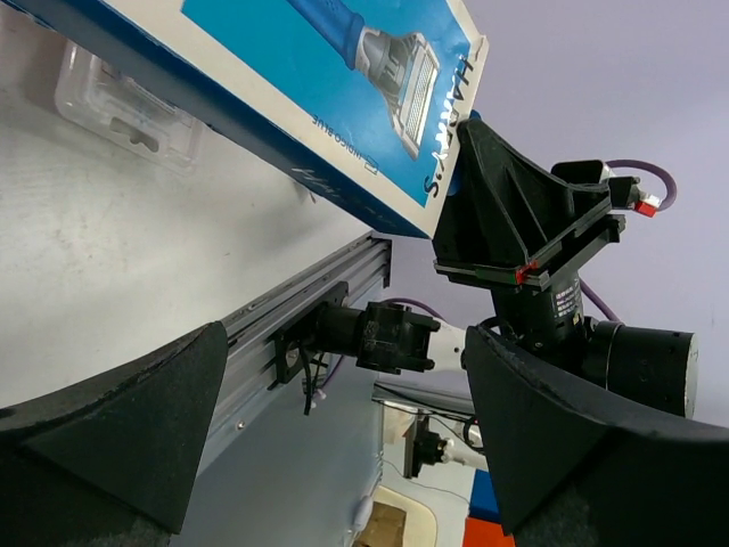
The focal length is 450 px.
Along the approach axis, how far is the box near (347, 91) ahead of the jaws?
Approx. 7.7 cm.

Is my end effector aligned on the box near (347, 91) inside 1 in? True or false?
false

